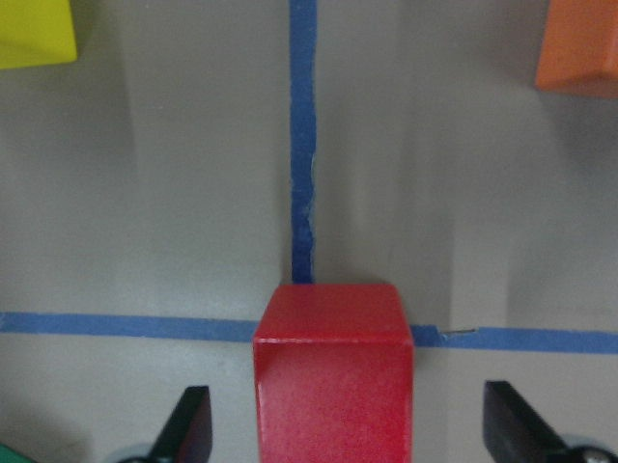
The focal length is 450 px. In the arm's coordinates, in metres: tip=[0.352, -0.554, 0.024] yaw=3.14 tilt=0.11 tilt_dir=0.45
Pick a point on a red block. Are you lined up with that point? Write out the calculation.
Red block: pixel (333, 370)
Spot straight below the gripper: (344, 393)
Offset right in the picture ≈ -0.002 m
Offset up in the picture ≈ 0.019 m
Picture right, in the arm's axes = (cos(yaw), sin(yaw)) = (cos(3.14), sin(3.14)) = (-1.000, 0.002)
Picture up, in the arm's axes = (-sin(yaw), cos(yaw)) = (-0.002, -1.000)
Move = offset right × picture right + offset up × picture up = -0.002 × (-1.000, 0.002) + 0.019 × (-0.002, -1.000) = (0.002, -0.019) m
Goal = tip + move = (0.352, -0.554) + (0.002, -0.019) = (0.354, -0.573) m
Length of the move = √(0.002² + (-0.019)²) = 0.019 m
Lined up (within 0.02 m)? 0.019 < 0.02, so yes
